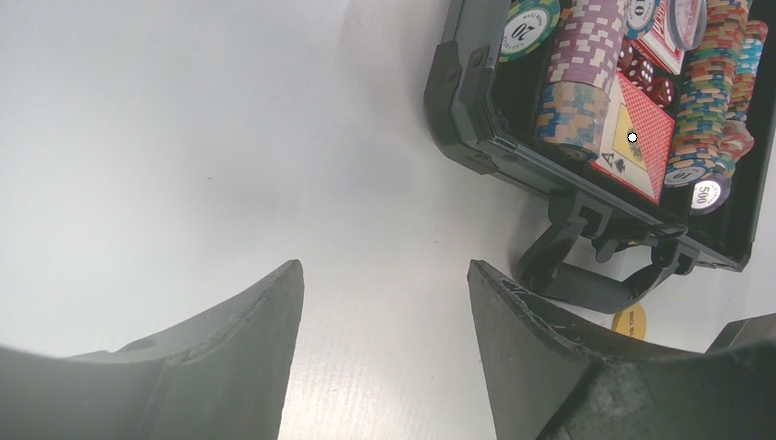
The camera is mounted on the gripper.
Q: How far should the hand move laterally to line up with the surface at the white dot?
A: Roughly 16.2 cm to the right.
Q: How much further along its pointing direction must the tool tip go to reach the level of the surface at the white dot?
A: Around 12.4 cm forward.
